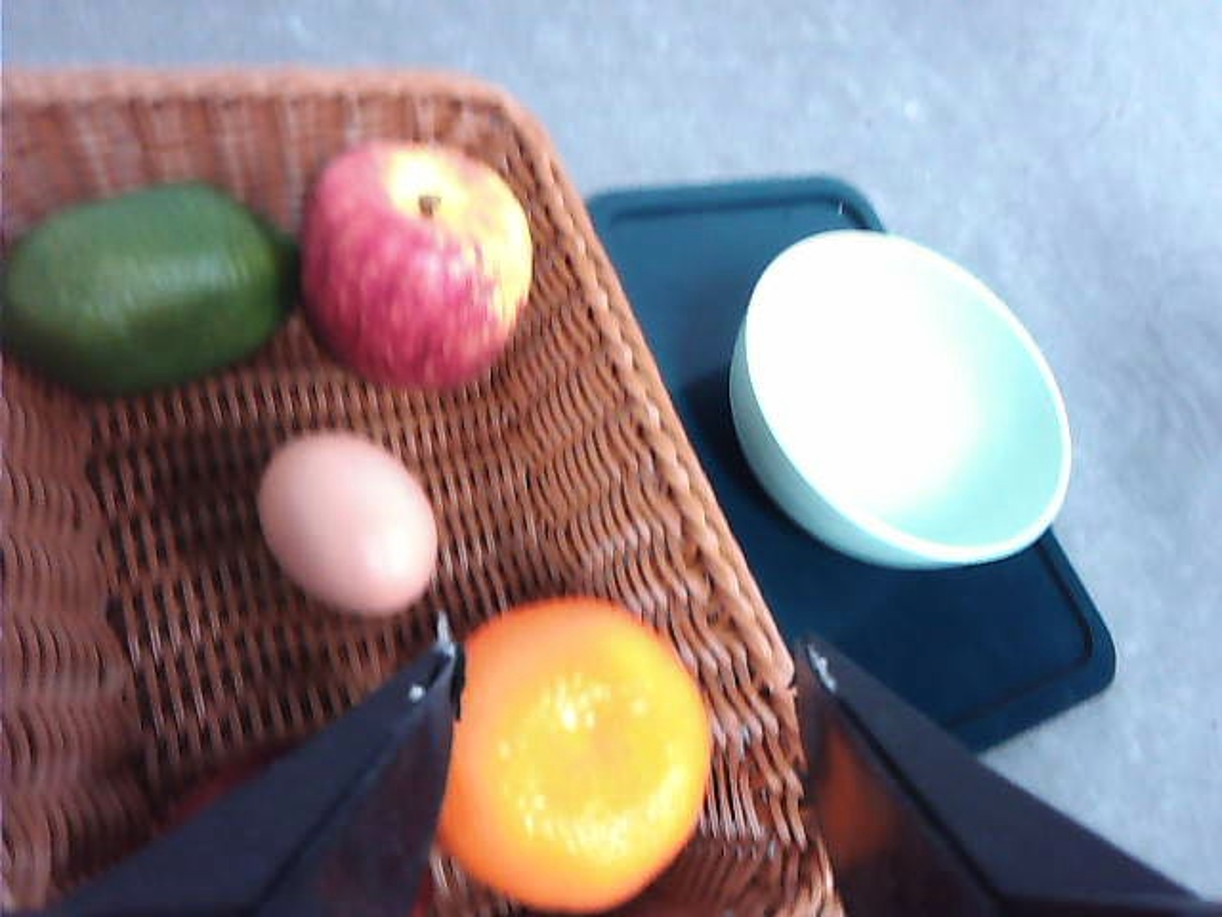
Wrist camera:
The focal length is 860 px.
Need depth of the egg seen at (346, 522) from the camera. Approximately 239 mm
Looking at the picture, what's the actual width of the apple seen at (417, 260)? Approximately 69 mm
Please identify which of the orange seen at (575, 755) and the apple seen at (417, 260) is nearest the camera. The orange
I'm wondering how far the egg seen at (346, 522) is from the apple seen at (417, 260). Approximately 77 mm
